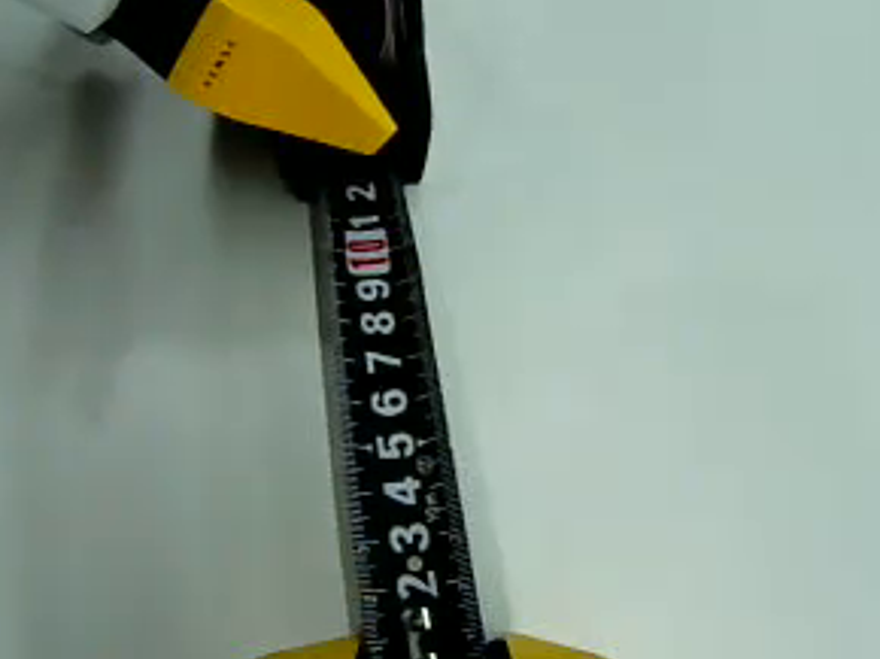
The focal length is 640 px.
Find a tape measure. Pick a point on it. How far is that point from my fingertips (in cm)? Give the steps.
Where the fingertips would meet: at (453, 614), depth: about 12.5 cm
Tape measure: at (420, 627), depth: about 10.8 cm
Ahead = object depth - fingertip depth = 10.8 - 12.5 = -1.7 cm
Right of the fingertips: about -0.7 cm
Down from the fingertips: about -0.6 cm
Total distance = sqrt(ahead^2 + right^2 + down^2) = sqrt((-1.7)^2 + (-0.7)^2 + (-0.6)^2) = 1.9 cm
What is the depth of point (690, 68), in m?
0.198
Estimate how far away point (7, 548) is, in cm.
13.8
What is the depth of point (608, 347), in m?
0.156
